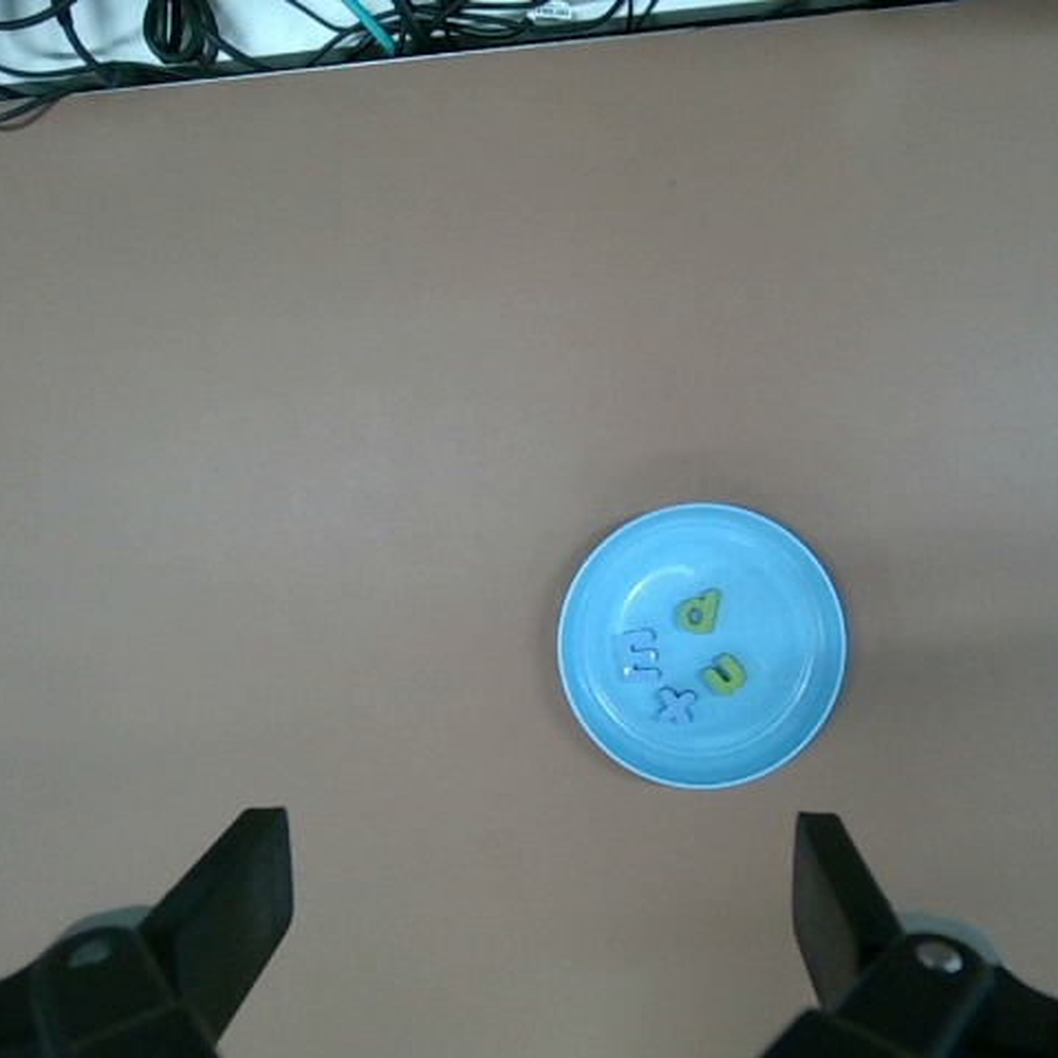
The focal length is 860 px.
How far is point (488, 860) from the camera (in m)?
0.63
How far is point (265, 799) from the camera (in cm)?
63.3
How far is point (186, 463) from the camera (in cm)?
62.9
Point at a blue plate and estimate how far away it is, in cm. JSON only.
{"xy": [704, 644], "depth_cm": 61.4}
